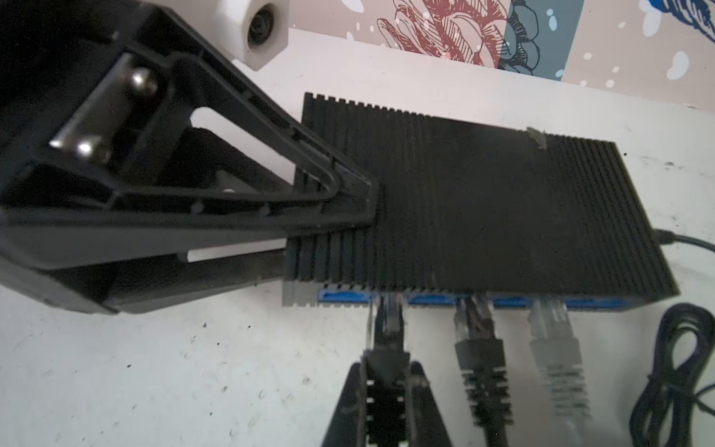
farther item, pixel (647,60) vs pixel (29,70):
pixel (647,60)
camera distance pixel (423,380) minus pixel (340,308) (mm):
-107
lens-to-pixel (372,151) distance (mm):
126
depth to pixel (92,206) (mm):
82
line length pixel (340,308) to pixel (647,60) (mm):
433
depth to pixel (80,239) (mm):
79
